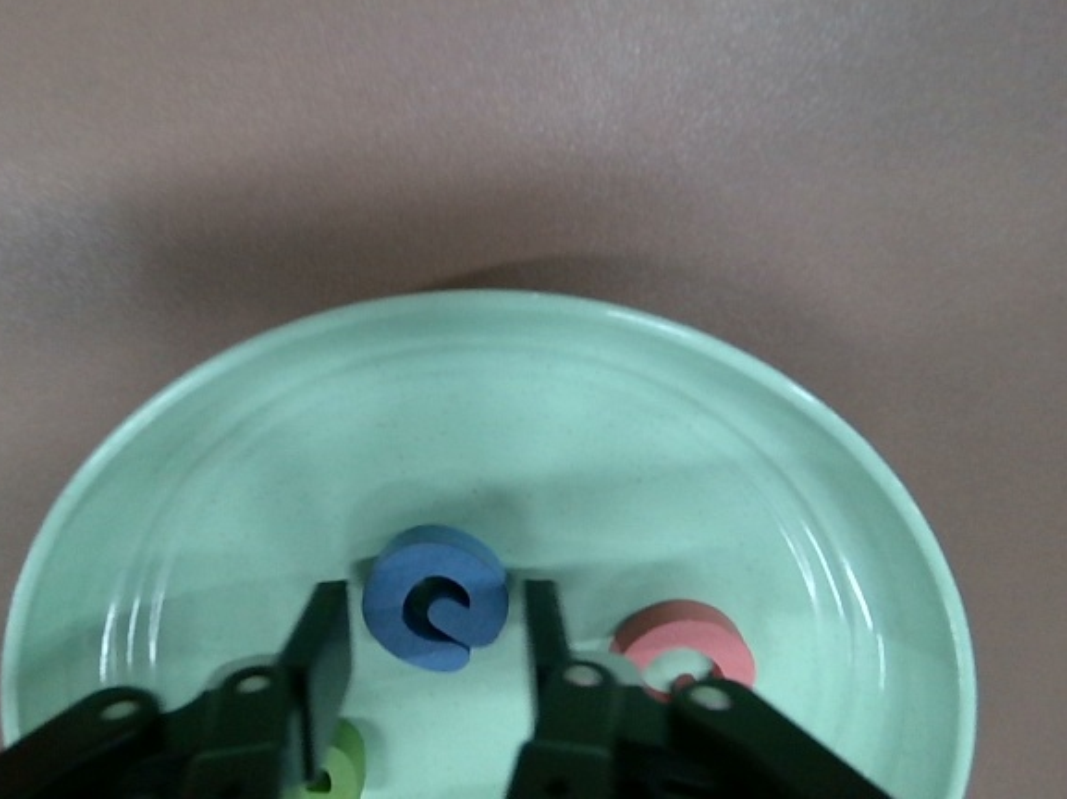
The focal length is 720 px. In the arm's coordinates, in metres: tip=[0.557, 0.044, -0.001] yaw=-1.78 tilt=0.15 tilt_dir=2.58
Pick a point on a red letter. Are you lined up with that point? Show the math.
Red letter: at (679, 640)
Spot straight below the gripper: (434, 618)
Gap right in the picture ≈ 0.055 m
Gap up in the picture ≈ -0.002 m
Picture right, in the arm's axes = (cos(yaw), sin(yaw)) = (cos(-1.78), sin(-1.78)) = (-0.208, -0.978)
Picture up, in the arm's axes = (-sin(yaw), cos(yaw)) = (0.978, -0.208)
Move = gap right · picture right + gap up · picture up = 0.055 · (-0.208, -0.978) + (-0.002) · (0.978, -0.208) = (-0.013, -0.053) m
Target = tip + move = (0.557, 0.044) + (-0.013, -0.053) = (0.544, -0.009) m
Distance to move = √((-0.013)² + (-0.053)²) = 0.055 m
Lined up (within 0.02 m)? 0.055 ≥ 0.02, so no
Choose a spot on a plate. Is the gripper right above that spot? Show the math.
Plate: at (496, 409)
Spot straight below the gripper: (434, 618)
Gap right in the picture ≈ 0.014 m
Gap up in the picture ≈ 0.051 m
Picture right, in the arm's axes = (cos(yaw), sin(yaw)) = (cos(-1.78), sin(-1.78)) = (-0.208, -0.978)
Picture up, in the arm's axes = (-sin(yaw), cos(yaw)) = (0.978, -0.208)
Move = gap right · picture right + gap up · picture up = 0.014 · (-0.208, -0.978) + 0.051 · (0.978, -0.208) = (0.047, -0.024) m
Target = tip + move = (0.557, 0.044) + (0.047, -0.024) = (0.604, 0.020) m
Distance to move = √(0.047² + (-0.024)²) = 0.053 m
Lined up (within 0.02 m)? 0.053 ≥ 0.02, so no
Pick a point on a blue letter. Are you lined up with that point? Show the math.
Blue letter: at (435, 602)
Spot straight below the gripper: (434, 618)
Gap right in the picture ≈ 0.002 m
Gap up in the picture ≈ 0.012 m
Picture right, in the arm's axes = (cos(yaw), sin(yaw)) = (cos(-1.78), sin(-1.78)) = (-0.208, -0.978)
Picture up, in the arm's axes = (-sin(yaw), cos(yaw)) = (0.978, -0.208)
Move = gap right · picture right + gap up · picture up = 0.002 · (-0.208, -0.978) + 0.012 · (0.978, -0.208) = (0.011, -0.004) m
Target = tip + move = (0.557, 0.044) + (0.011, -0.004) = (0.568, 0.040) m
Distance to move = √(0.011² + (-0.004)²) = 0.012 m
Lined up (within 0.02 m)? 0.012 < 0.02, so yes
